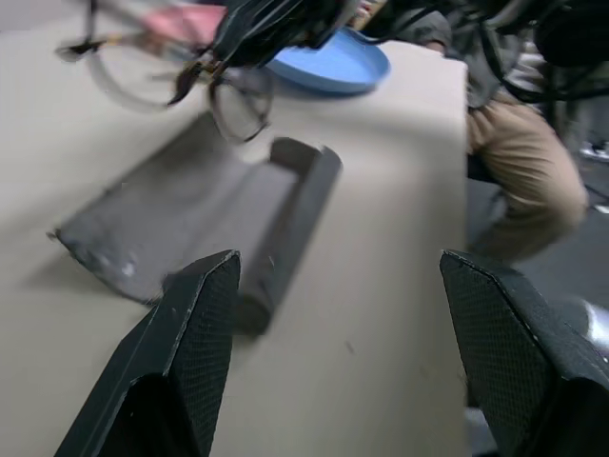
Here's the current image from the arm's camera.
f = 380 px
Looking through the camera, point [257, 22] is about 17.2 centimeters away.
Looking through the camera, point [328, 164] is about 26.8 centimeters away.
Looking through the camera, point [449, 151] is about 36.3 centimeters away.
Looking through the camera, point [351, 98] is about 43.3 centimeters away.
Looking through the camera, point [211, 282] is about 8.1 centimeters away.
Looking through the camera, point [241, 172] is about 29.9 centimeters away.
